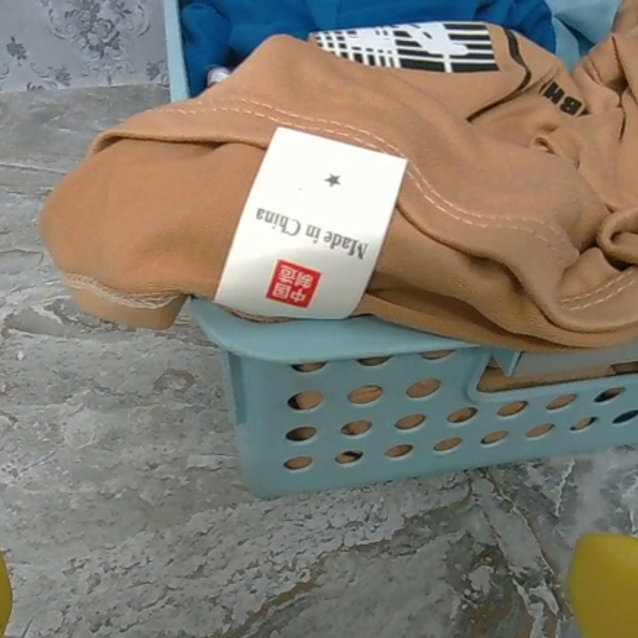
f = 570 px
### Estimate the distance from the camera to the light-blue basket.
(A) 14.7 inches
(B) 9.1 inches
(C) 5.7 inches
(C)

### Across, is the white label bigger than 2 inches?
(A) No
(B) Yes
(A)

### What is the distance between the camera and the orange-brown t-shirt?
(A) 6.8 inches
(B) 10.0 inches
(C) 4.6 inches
(C)

